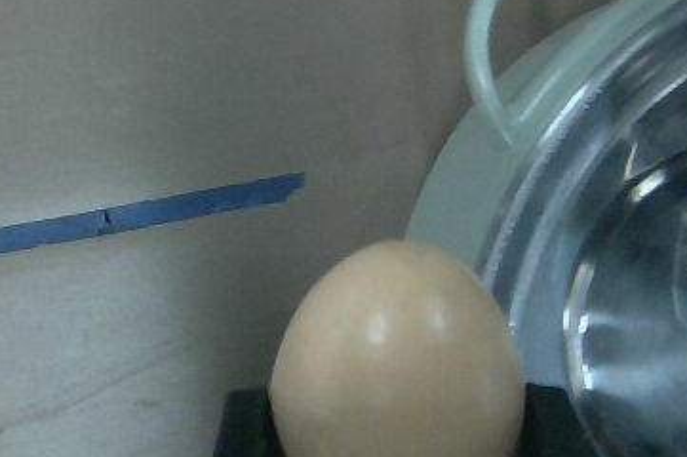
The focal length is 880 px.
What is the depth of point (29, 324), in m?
0.342
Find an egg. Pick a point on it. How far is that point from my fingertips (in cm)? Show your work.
Where the fingertips would meet: at (393, 444), depth ≈ 16.0 cm
Egg: at (398, 372), depth ≈ 13.9 cm
Forward = object depth - fingertip depth = 13.9 - 16.0 = -2.1 cm
Right of the fingertips ≈ -0.1 cm
Down from the fingertips ≈ -1.9 cm
Total distance = √(forward² + right² + down²) = √((-2.1)² + (-0.1)² + (-1.9)²) = 2.8 cm
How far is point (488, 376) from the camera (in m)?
0.143
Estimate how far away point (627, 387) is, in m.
0.310
